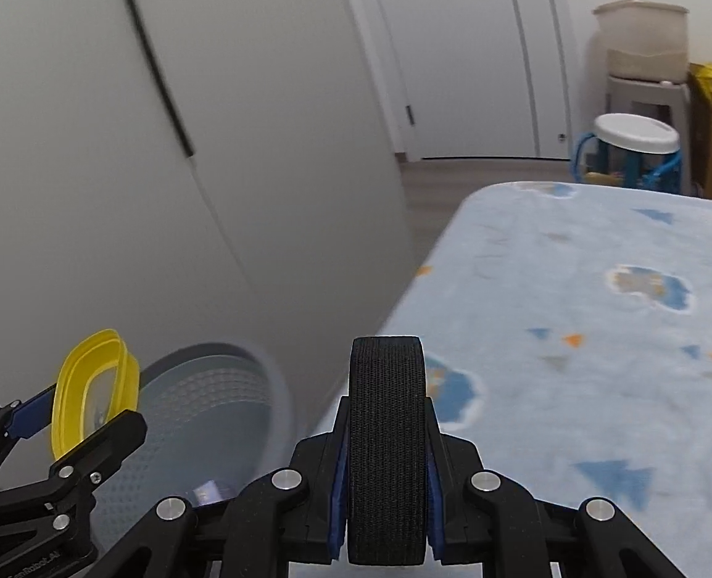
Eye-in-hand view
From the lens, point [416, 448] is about 3 in away.
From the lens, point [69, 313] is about 15 in away.
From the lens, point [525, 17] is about 46 in away.
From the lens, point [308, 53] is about 25 in away.
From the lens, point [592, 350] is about 10 in away.
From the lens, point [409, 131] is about 73 in away.
